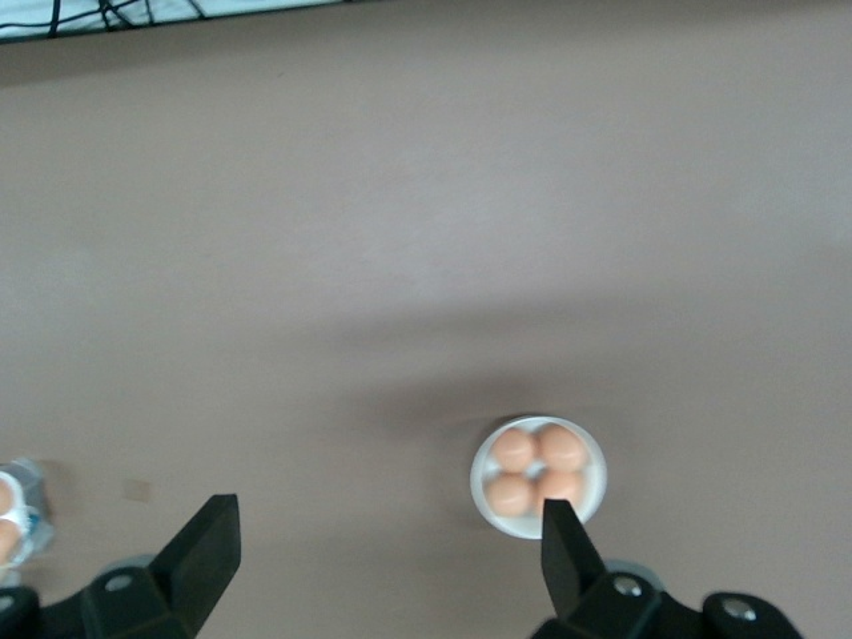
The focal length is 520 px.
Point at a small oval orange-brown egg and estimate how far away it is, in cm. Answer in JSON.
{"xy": [510, 493], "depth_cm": 48.2}
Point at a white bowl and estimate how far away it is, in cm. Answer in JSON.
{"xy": [525, 526], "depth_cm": 49.1}
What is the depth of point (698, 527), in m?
0.53
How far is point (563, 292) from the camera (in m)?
0.51
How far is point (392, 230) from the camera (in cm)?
50.7
